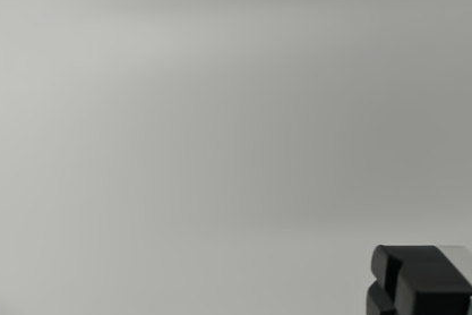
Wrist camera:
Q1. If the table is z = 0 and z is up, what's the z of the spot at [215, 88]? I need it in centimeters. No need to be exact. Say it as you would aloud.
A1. Zero centimetres.

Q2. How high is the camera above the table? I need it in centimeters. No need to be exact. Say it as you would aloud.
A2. Forty-three centimetres.

